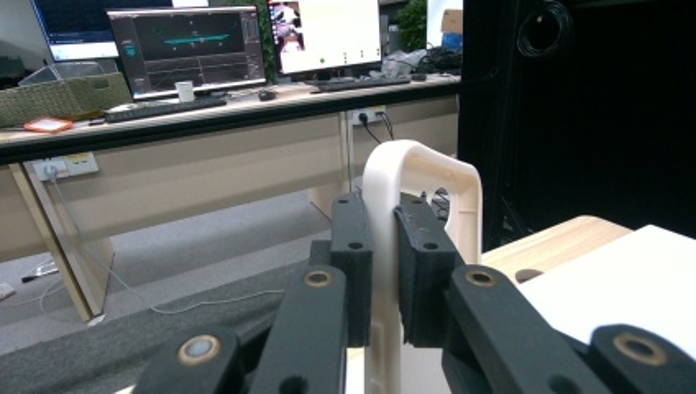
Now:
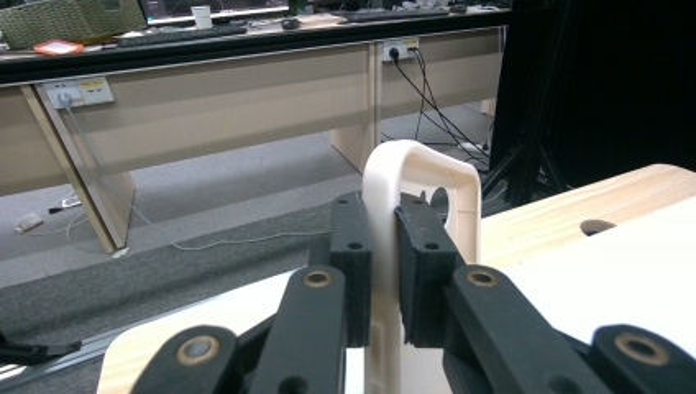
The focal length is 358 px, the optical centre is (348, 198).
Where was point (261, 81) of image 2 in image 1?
[241, 146]
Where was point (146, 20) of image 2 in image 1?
[133, 95]
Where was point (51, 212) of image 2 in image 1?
[25, 281]
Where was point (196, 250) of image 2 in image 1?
[175, 313]
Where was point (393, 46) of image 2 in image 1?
[361, 112]
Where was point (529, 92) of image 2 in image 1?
[485, 149]
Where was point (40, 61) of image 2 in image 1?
[34, 143]
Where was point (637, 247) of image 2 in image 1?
[556, 291]
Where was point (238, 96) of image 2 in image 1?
[219, 161]
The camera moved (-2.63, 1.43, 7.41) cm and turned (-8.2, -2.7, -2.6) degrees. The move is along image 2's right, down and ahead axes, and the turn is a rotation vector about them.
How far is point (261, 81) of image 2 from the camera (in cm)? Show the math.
Same point in image 1: (241, 146)
Lens distortion: small
Corrected for the turn = (241, 146) rotated by (8.2, 2.7, 2.6) degrees = (260, 89)
Shift in y = 89 - 81 = 8 px, too small to triangulate
Depth by eye ≈ 147.9 cm
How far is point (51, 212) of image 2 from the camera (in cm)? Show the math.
Same point in image 1: (25, 281)
Lens distortion: small
Corrected for the turn = (25, 281) rotated by (8.2, 2.7, 2.6) degrees = (58, 213)
Shift in x = 58 - 51 = 7 px, too small to triangulate
Depth by eye ≈ 187.4 cm
